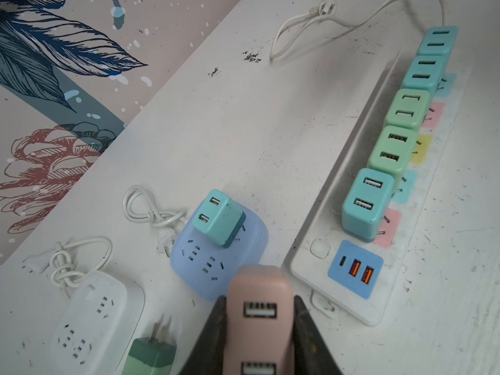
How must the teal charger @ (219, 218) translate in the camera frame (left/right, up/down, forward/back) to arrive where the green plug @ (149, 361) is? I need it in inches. Left: 3 in, down: 5 in and forward: 0 in.
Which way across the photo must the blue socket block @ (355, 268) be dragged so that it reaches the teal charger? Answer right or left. Left.
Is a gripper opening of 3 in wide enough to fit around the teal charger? Yes.
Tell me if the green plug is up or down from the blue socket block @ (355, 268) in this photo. Down.
